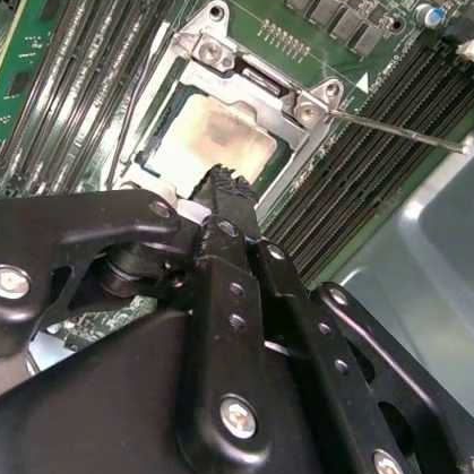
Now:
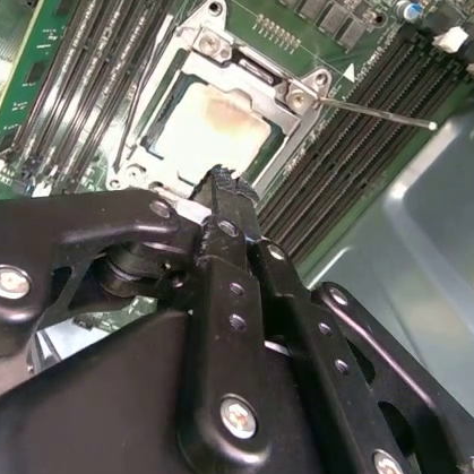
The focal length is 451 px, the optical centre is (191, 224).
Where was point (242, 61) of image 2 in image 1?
[246, 71]
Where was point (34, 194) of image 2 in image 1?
hidden
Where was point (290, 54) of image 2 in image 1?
[298, 63]
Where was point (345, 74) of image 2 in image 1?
[358, 84]
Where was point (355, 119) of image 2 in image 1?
[368, 133]
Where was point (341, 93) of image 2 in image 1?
[353, 105]
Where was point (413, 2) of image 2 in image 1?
[435, 7]
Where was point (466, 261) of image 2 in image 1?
out of view
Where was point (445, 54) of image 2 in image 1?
[470, 64]
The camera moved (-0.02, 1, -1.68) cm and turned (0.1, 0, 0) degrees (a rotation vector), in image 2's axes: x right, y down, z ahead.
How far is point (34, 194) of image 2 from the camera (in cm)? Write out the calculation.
In image 1: hidden, so can't triangulate
Depth by eye ≈ 21.0 cm
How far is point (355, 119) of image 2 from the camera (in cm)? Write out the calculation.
In image 1: (368, 133)
Lens distortion: small
Without the rotation = (368, 133) rotated by (-0.1, 0, 0) degrees = (368, 134)
Shift in y = 134 − 119 = 15 px
Pixels from centre = 134 − 224 = -90 px
Depth = (focal length × move down − pixels from centre × move ahead) ÷ shift = (451 × 1 − (-90) × (-1.68)) ÷ 15 = (451 − 151.2) ÷ 15 = 299.8 ÷ 15 = 20.0 cm
